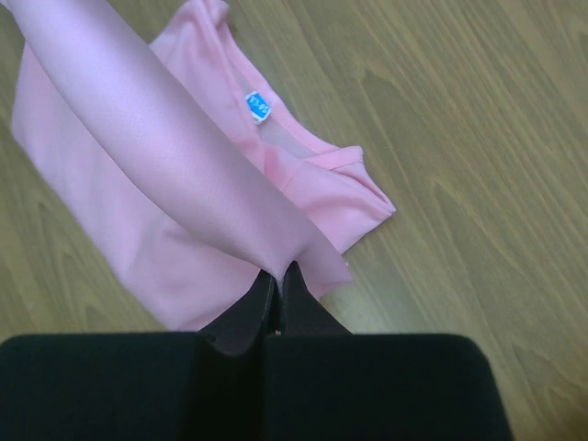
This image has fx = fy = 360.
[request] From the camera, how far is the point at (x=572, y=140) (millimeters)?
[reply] 283 millimeters.
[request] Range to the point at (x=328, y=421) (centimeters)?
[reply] 2.9 centimeters.
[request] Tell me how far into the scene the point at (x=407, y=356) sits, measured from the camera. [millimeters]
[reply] 32 millimeters.
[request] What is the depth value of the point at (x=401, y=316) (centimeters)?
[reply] 27.1 centimeters.
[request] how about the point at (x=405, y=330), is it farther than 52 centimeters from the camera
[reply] No.
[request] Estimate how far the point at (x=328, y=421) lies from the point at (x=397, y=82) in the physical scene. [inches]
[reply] 11.9 inches.
